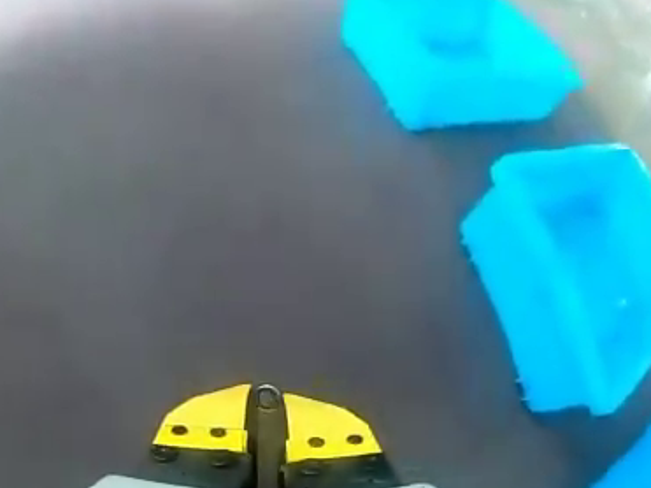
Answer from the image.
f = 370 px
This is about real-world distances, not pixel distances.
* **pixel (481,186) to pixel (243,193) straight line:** 13.8 centimetres
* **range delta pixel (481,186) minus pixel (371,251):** 3.5 centimetres
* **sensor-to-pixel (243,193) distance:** 17.1 centimetres
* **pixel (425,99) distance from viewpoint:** 19.6 centimetres
